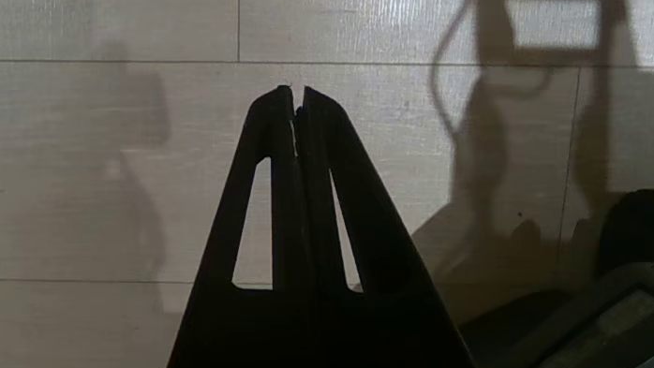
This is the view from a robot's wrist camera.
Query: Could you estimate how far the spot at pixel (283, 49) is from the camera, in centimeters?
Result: ~50 centimeters
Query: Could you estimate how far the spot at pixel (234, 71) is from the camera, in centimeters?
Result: ~50 centimeters
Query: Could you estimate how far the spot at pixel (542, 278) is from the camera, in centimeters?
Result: ~58 centimeters
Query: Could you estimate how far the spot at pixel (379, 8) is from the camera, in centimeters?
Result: ~50 centimeters
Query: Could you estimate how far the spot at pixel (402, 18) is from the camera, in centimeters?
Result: ~50 centimeters
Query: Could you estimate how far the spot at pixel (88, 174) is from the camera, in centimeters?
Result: ~50 centimeters
